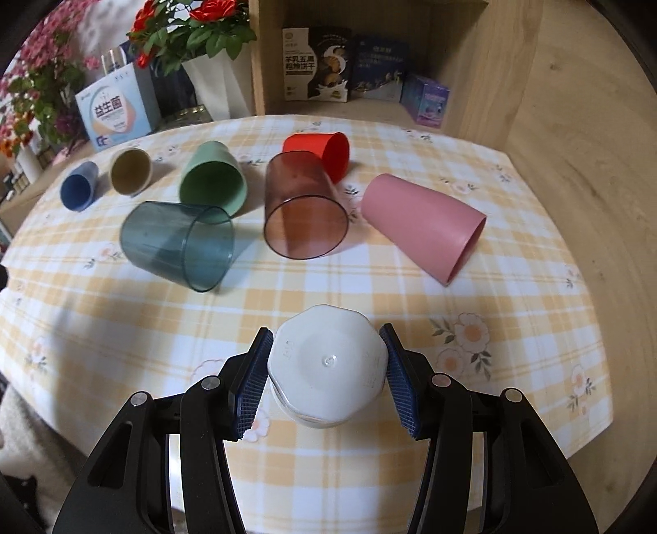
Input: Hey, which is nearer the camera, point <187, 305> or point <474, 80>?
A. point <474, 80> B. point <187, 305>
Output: B
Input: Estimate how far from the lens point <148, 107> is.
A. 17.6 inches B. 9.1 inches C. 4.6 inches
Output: A
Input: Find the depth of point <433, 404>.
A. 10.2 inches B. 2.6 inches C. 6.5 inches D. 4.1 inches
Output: B
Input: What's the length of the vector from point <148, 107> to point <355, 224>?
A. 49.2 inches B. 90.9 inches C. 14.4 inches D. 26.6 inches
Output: D
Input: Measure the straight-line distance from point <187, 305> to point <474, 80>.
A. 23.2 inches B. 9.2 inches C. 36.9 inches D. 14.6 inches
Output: A
